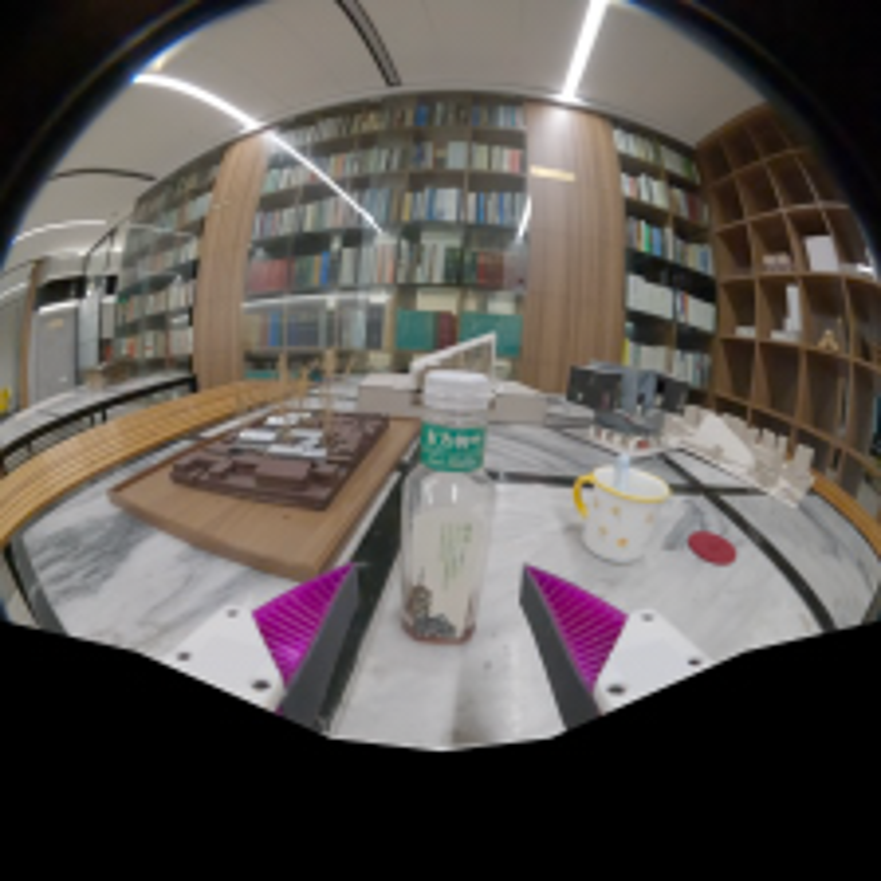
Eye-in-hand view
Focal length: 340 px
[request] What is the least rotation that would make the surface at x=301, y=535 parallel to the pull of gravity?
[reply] 89°.
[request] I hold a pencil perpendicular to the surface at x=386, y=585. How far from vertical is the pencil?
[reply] 0°.
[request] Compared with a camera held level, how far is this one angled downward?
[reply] 17°.
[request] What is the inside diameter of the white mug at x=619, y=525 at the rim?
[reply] 3.3 inches.
